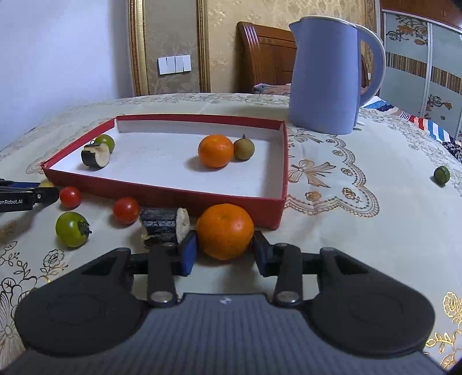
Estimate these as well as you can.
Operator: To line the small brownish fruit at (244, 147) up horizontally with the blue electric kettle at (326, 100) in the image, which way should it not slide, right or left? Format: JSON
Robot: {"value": "left"}
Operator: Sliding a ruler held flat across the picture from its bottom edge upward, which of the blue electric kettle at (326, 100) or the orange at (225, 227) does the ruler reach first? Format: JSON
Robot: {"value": "the orange"}
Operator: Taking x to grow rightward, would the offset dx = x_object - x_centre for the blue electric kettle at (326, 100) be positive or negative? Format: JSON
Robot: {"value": "positive"}
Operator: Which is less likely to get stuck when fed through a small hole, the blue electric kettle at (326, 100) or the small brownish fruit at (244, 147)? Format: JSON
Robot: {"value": "the small brownish fruit"}
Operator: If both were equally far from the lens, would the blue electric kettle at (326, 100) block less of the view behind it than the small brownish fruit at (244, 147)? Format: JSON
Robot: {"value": "no"}
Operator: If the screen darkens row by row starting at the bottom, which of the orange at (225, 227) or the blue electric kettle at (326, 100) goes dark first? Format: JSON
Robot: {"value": "the orange"}
